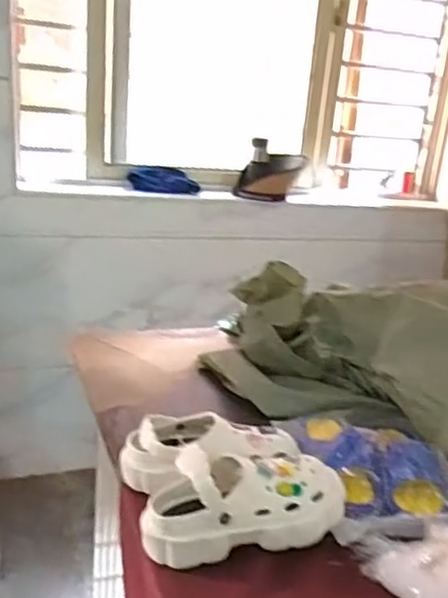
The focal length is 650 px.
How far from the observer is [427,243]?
6.572ft

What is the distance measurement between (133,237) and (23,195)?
0.302 m

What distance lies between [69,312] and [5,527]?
1.952 feet

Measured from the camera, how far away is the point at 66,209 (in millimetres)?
1747

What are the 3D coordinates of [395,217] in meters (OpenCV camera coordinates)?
(0.522, -0.248, 1.974)

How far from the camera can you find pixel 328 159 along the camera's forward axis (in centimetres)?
202.8

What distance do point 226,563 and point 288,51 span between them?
147.1cm

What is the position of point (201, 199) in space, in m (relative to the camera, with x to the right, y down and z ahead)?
(-0.060, -0.269, 1.798)

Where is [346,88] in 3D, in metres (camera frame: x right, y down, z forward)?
(0.384, -0.653, 2.055)

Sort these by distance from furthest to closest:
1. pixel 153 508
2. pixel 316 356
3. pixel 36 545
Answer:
pixel 36 545, pixel 316 356, pixel 153 508

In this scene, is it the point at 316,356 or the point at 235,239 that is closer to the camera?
the point at 316,356

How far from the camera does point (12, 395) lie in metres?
1.893

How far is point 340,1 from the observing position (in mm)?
1813

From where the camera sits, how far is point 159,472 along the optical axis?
90.8 cm

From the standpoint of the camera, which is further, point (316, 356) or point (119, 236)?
point (119, 236)

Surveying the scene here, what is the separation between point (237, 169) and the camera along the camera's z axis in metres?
1.892

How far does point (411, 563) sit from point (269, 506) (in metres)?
0.187

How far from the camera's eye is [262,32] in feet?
5.956

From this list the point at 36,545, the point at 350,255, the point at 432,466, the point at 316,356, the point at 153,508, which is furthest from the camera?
the point at 350,255

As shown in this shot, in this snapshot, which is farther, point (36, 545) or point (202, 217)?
point (202, 217)

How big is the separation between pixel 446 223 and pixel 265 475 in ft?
4.558

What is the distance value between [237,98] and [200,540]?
138.9 centimetres

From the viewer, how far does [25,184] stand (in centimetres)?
170.4
